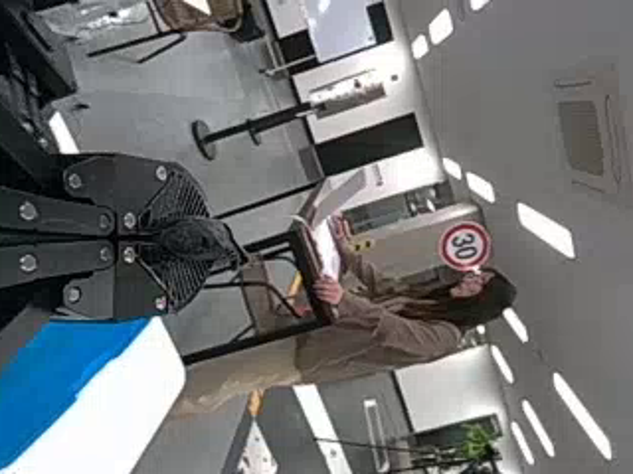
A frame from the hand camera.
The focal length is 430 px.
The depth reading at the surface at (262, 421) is 2.87 metres.
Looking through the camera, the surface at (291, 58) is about 6.00 metres away.
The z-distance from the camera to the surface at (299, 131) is 6.20 metres.
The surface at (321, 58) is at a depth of 5.99 metres.
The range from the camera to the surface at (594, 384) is 4.02 metres.
